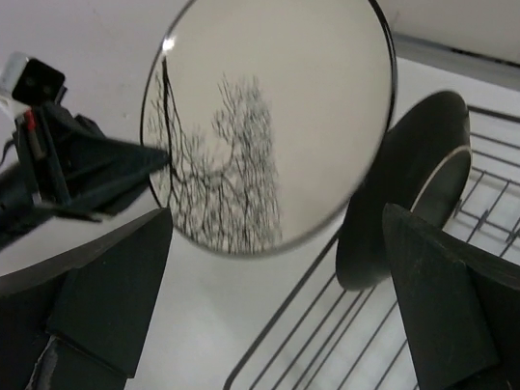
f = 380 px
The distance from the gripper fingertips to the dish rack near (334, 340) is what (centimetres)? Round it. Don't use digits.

thirty-six centimetres

